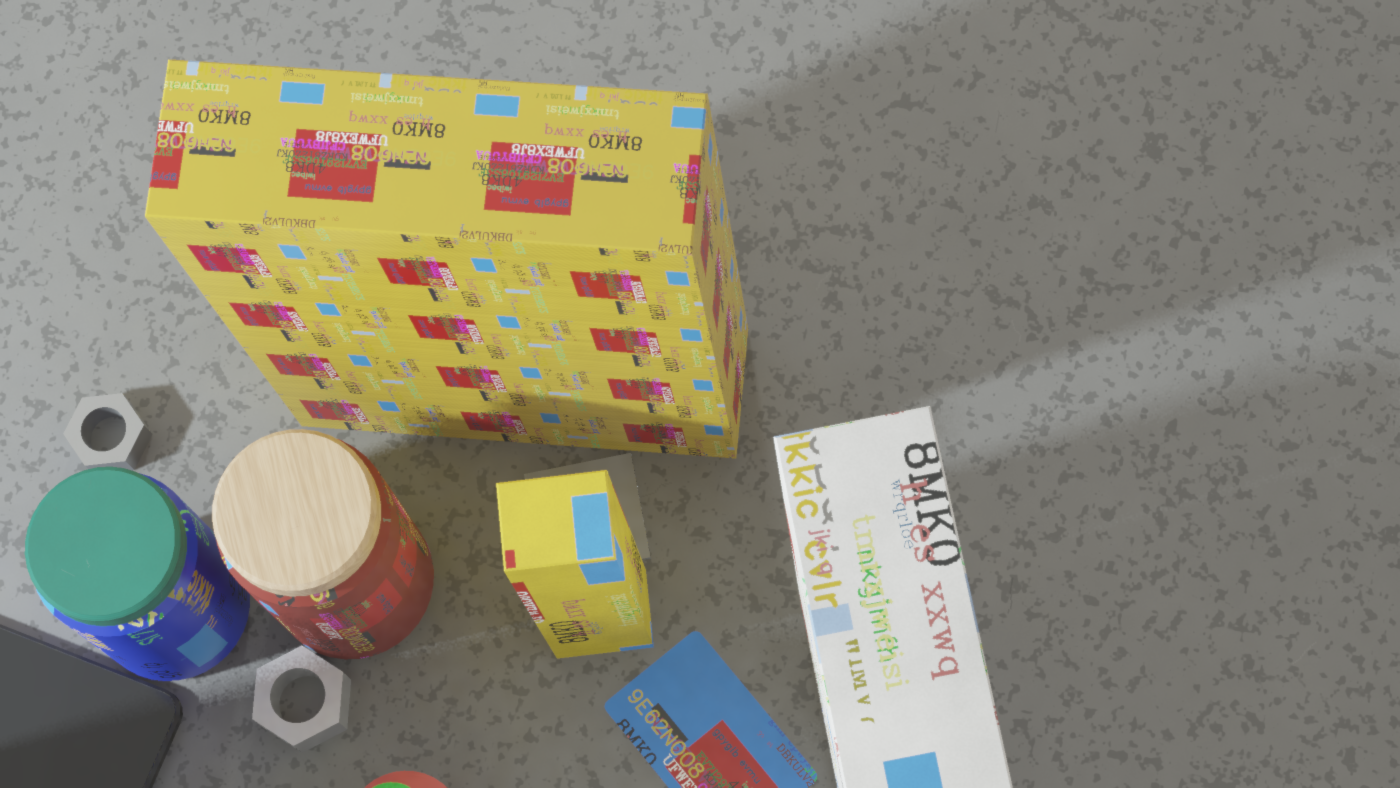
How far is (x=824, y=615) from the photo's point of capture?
1.020 meters

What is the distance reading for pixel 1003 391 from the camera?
1.347 meters

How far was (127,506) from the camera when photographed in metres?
1.224

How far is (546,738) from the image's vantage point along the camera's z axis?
1.318 m

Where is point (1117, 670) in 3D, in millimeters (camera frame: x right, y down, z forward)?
(183, 121, 1310)

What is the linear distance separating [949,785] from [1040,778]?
1.006 feet

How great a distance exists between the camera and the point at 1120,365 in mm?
1347

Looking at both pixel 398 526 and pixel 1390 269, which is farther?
pixel 1390 269

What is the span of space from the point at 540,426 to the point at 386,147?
0.266 m

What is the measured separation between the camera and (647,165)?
1.073m

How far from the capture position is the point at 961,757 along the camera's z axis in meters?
1.004

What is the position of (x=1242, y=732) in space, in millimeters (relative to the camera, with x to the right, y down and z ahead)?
(236, 147, 1299)

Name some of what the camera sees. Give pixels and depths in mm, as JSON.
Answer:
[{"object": "box", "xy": [462, 252], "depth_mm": 1088}, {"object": "card", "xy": [705, 725], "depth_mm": 1314}]

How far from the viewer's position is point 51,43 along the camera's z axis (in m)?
1.424

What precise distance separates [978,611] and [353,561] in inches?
11.41

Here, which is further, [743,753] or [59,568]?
[743,753]

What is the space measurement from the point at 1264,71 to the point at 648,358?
360mm
